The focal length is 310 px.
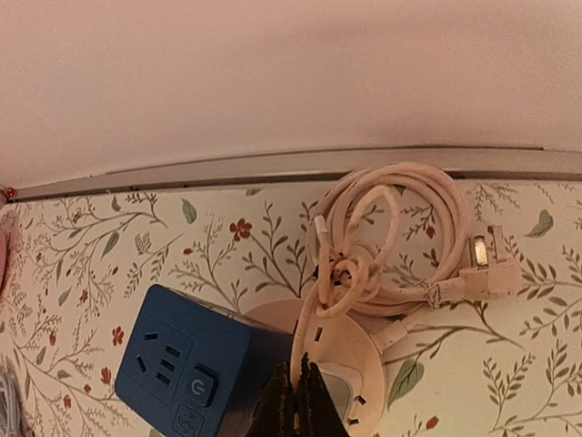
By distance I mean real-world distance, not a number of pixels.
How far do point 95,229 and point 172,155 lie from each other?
125mm

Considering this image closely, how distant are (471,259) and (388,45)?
13.1cm

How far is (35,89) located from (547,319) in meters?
0.427

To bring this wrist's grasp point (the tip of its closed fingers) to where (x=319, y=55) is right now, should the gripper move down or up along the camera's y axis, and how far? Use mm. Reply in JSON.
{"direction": "up", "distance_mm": 143}

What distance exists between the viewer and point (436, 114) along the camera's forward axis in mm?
184

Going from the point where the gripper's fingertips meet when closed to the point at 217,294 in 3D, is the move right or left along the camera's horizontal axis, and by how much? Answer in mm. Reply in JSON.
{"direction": "left", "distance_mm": 55}

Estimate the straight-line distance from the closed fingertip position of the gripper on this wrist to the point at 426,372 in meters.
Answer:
0.103

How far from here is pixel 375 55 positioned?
15.3 centimetres

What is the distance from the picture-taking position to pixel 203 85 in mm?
192

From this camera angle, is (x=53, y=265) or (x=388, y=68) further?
(x=53, y=265)

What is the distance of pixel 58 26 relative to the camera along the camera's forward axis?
0.139 m

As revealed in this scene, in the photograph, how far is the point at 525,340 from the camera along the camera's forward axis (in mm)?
138

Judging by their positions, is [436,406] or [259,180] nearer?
[436,406]

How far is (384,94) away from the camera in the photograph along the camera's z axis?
0.586 ft

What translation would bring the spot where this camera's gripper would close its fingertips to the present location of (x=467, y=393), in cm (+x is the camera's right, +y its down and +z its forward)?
(9.9, 4.9, 4.4)

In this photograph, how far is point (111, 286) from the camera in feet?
0.823

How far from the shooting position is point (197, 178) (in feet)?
0.883

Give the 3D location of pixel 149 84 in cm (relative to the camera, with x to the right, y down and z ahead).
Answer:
(-10.2, -9.4, 19.2)

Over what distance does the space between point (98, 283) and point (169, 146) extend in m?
0.151

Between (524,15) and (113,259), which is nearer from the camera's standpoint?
(524,15)

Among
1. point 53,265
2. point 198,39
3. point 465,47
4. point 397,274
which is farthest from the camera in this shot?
point 53,265

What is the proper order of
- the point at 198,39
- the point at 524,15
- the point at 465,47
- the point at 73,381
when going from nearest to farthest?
the point at 524,15
the point at 465,47
the point at 198,39
the point at 73,381

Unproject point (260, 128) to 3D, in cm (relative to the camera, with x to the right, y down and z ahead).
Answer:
(-2.4, -6.6, 22.9)

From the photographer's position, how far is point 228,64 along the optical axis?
173 mm

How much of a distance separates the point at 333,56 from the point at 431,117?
3.16 inches

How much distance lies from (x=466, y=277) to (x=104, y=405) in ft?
0.974

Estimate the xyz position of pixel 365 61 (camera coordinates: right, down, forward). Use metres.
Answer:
(0.041, -0.088, 0.158)
